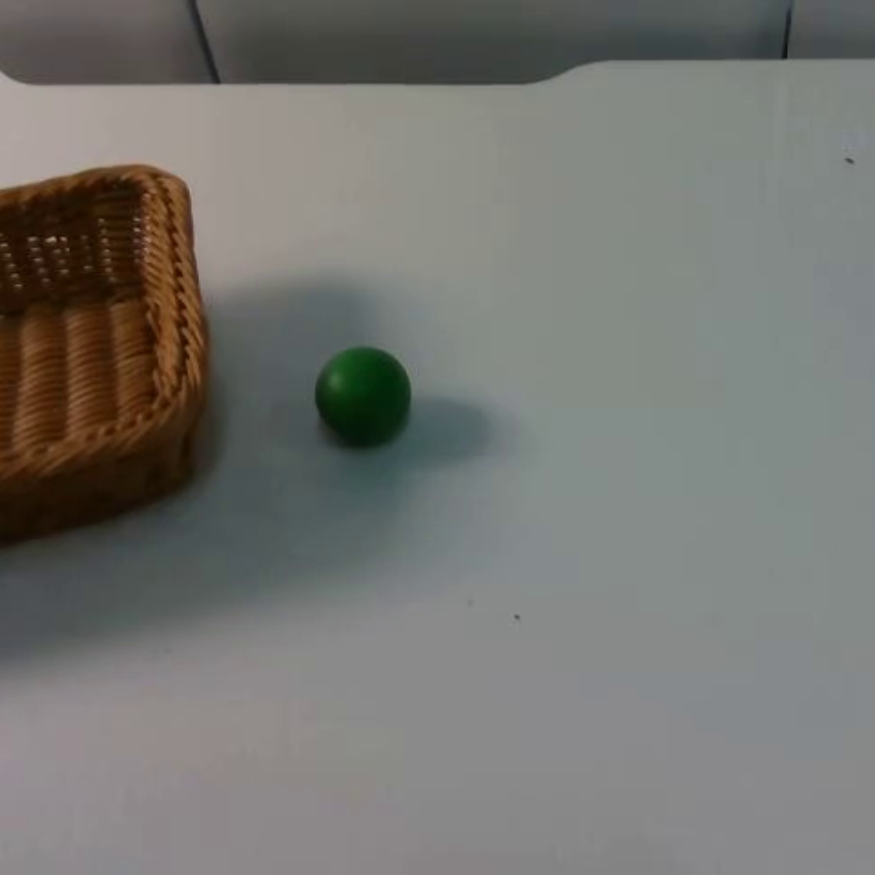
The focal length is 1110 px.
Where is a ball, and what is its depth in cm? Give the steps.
Pixel: (363, 394)
Edge pixels: (362, 347), (362, 447)
Apparent size = 447 − 347 = 100 px
True size ≈ 4.7 cm
Depth = focal length × true size ÷ apparent size = 1110 × 4.7 ÷ 100 = 52.2 cm
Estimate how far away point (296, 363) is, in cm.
57.0
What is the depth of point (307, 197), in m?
0.666
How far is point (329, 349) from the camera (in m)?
0.576
